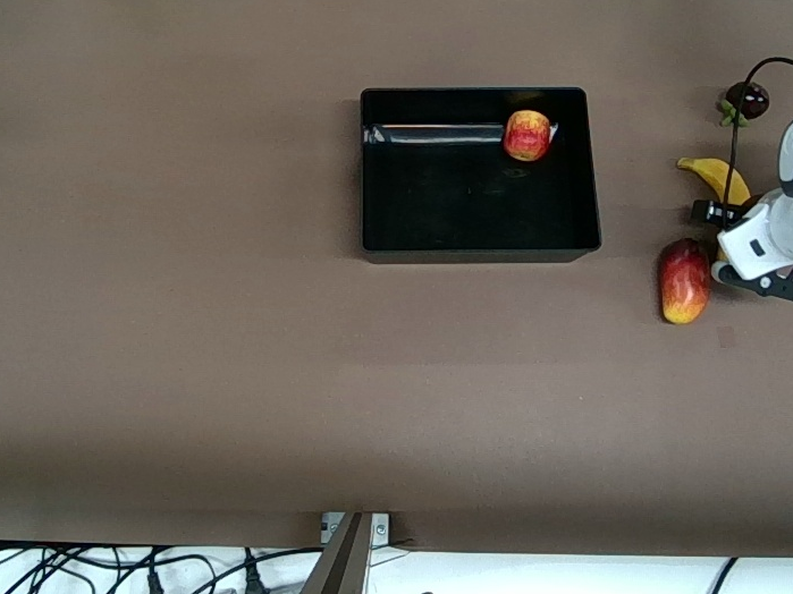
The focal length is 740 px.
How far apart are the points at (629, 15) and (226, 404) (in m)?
0.874
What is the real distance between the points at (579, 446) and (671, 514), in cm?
14.2
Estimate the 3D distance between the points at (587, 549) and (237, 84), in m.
0.832
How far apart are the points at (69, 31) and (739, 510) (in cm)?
121.0
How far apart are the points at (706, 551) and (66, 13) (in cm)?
123.2
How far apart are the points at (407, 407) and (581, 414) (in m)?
0.237
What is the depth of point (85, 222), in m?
1.098
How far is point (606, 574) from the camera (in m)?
0.954
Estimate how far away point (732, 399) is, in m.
1.017
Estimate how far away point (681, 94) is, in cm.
116.6
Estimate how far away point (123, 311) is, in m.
1.056
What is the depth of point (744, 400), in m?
1.018
